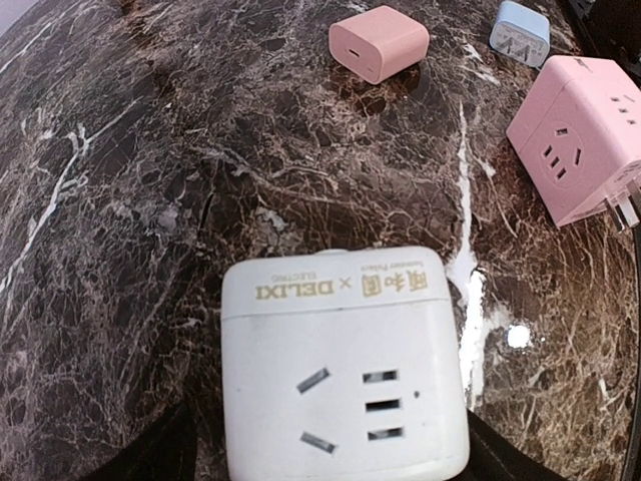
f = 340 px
Question: sideways and vertical correction to aim the gripper at the white cube adapter at (344, 388) (inches)?
Answer: Right 0.2 inches, up 1.2 inches.

